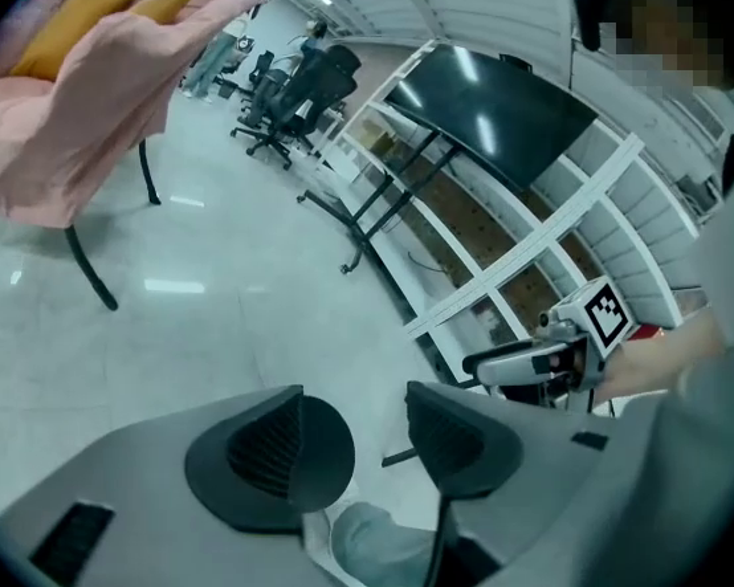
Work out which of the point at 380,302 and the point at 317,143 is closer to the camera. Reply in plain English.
Checking the point at 380,302 against the point at 317,143, the one with less depth is the point at 380,302.

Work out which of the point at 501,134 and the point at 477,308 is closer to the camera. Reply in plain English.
Checking the point at 501,134 against the point at 477,308, the one with less depth is the point at 501,134.

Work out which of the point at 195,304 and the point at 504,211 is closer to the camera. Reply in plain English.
Checking the point at 195,304 against the point at 504,211, the one with less depth is the point at 195,304.

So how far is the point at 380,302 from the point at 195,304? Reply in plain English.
Straight-line distance, the point at 380,302 to the point at 195,304: 101.9 cm.

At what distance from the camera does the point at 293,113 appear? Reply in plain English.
The photo places the point at 293,113 at a depth of 119.1 cm.

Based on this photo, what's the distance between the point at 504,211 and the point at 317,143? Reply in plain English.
The distance separating the point at 504,211 and the point at 317,143 is roughly 320.1 cm.

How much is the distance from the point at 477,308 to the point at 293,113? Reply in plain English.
The segment joining the point at 477,308 and the point at 293,113 has a length of 220.1 cm.

